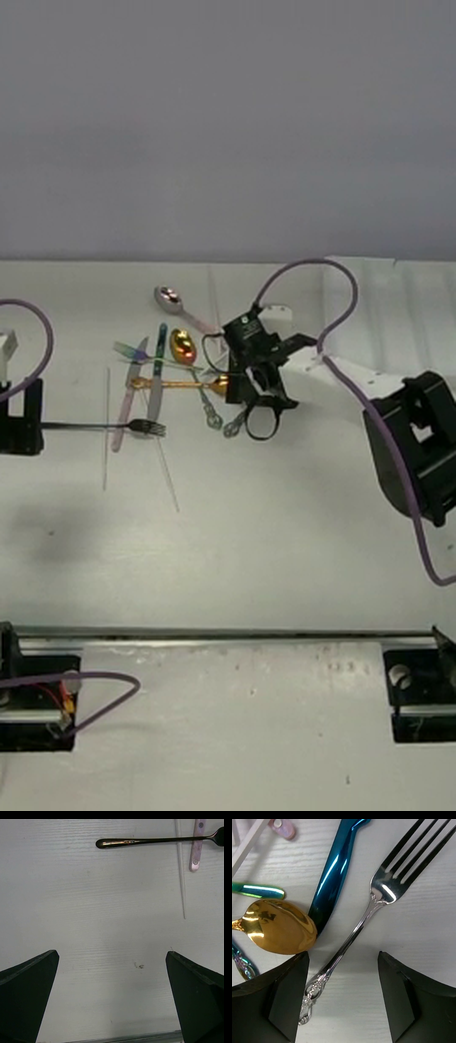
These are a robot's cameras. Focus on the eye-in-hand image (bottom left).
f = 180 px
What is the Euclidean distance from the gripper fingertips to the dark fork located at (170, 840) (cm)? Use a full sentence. From the end effector fingertips to the dark fork located at (170, 840) it is 18.4 centimeters.
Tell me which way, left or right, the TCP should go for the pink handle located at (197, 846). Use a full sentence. To line up with the pink handle located at (197, 846), the gripper must shift right.
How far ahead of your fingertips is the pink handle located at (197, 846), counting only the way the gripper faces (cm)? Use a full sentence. The approach depth from the fingertips to the pink handle located at (197, 846) is about 16.7 centimeters.
